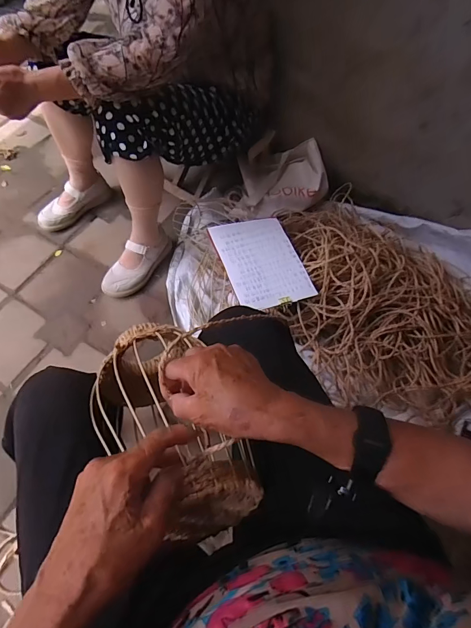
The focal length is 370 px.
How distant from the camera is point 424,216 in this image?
1173 mm

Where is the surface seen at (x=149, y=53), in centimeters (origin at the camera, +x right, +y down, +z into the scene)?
(-15.1, -45.6, 65.1)

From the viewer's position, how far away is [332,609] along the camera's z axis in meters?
0.23

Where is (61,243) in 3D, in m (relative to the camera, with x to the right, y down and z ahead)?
(-0.541, -0.221, 1.157)

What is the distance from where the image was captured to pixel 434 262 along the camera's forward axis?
1046mm

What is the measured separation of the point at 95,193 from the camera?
1.19 metres

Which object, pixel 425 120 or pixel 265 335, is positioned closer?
pixel 265 335

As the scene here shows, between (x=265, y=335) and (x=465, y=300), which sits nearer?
(x=265, y=335)

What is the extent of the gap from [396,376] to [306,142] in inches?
29.26

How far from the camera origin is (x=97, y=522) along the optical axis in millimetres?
248

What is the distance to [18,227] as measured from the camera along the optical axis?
1193 millimetres

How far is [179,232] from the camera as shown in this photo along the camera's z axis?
1150 millimetres

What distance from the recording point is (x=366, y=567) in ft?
0.90

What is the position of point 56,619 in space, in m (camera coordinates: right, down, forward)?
(-0.104, 0.178, 0.217)

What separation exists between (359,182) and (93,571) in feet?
4.02

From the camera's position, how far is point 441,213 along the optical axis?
113.7 cm

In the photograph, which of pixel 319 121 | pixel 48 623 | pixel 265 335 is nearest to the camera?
pixel 48 623

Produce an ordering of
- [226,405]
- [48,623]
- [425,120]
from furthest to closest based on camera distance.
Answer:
[425,120] > [226,405] > [48,623]

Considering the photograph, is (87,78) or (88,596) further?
(87,78)

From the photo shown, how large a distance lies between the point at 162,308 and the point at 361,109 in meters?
0.77

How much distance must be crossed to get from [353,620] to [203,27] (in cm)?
99.0

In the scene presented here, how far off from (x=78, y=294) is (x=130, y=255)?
190mm

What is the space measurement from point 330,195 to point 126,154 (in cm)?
69.5
